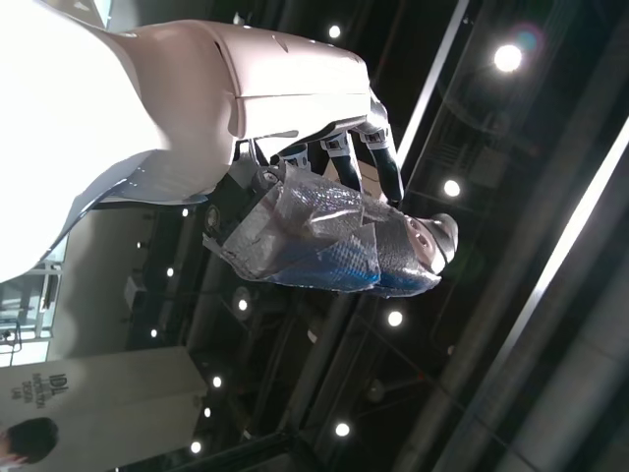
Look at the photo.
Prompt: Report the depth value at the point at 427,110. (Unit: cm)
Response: It's 68.0 cm away.

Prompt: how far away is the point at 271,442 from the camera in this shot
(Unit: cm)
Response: Somewhere near 84.7 cm.

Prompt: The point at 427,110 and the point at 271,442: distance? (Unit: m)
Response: approx 0.749 m

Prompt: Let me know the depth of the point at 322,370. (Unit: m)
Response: The depth is 0.830 m.

